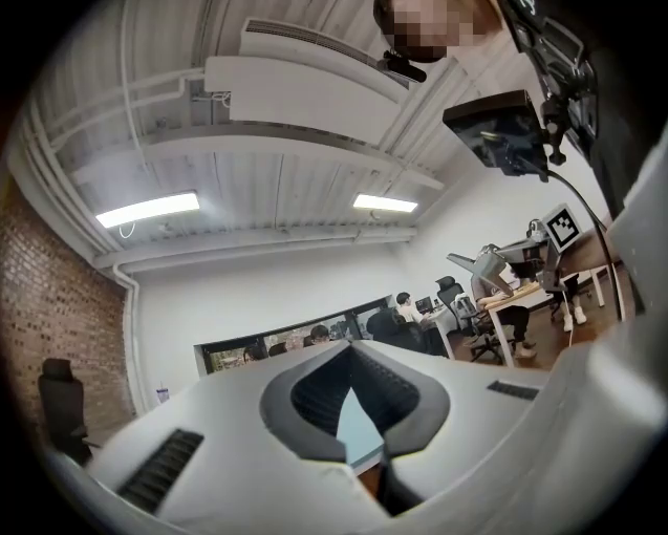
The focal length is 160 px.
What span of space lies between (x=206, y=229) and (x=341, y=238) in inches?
80.75

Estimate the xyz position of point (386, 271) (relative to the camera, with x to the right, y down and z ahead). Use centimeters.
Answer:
(112.0, 8.1, 327.4)

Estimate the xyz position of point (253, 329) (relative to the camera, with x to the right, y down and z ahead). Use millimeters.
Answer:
(-1146, 891, 2030)

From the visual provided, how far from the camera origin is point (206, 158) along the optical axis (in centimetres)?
110.1

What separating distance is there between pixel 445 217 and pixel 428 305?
64.52 inches

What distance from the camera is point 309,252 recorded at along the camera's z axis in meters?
2.836

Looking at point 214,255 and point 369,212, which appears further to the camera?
point 369,212

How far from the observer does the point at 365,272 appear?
3088 millimetres

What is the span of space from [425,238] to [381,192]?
52.92 inches

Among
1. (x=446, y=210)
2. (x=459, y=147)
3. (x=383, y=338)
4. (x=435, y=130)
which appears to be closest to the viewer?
(x=383, y=338)

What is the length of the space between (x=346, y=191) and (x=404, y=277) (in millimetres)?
2262

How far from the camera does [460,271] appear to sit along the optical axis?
7.687 ft

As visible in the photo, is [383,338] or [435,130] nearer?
[383,338]

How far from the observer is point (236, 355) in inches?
77.07

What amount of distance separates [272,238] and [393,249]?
2.805 meters

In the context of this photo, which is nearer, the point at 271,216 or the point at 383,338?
the point at 383,338

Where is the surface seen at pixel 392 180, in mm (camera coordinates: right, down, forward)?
(914, -1351, 2190)

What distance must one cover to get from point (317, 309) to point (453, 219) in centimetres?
285.9

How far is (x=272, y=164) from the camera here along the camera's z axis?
146.8 cm

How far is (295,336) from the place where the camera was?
2331 mm

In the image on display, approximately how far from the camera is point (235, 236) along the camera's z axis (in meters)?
1.819

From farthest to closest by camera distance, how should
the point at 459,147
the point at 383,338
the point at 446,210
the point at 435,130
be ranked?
the point at 446,210, the point at 459,147, the point at 435,130, the point at 383,338

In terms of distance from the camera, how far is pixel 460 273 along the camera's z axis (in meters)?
2.345
